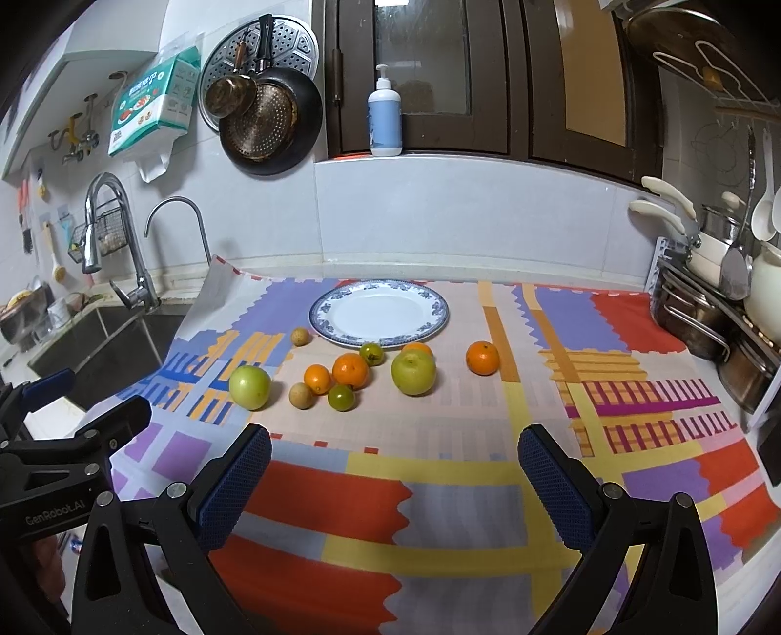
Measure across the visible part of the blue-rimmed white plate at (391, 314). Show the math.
Real size: about 21.8 cm
Edges: (309, 313), (448, 313)
Apparent size = 448 - 309 = 139 px
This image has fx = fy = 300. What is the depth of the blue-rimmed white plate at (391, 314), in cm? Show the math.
Distance = focal length * real size / apparent size = 300 * 21.8 / 139 = 47.1 cm
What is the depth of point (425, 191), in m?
0.493
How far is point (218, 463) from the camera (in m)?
0.076
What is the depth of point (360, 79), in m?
0.432
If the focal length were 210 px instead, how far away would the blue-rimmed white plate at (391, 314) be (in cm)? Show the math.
Distance = focal length * real size / apparent size = 210 * 21.8 / 139 = 32.9 cm
